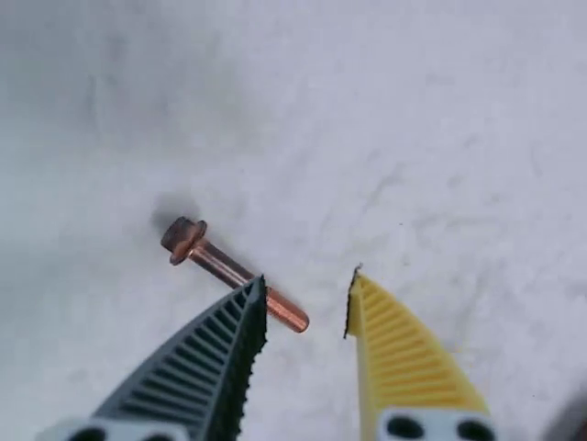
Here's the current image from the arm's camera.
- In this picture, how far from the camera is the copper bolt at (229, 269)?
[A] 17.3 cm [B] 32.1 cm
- A
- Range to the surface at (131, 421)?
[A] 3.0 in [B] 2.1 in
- A
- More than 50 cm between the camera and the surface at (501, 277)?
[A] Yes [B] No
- B
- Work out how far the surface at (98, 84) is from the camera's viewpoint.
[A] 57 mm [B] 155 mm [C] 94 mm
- B
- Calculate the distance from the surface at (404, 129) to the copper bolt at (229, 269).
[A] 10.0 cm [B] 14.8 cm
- A
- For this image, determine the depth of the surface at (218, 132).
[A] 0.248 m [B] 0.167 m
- B
